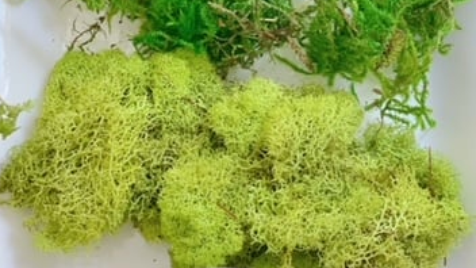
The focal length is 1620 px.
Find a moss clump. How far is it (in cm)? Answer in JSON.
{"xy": [234, 173], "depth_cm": 69.9}
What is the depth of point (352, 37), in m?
0.698
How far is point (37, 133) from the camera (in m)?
0.711
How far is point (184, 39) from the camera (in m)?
0.718
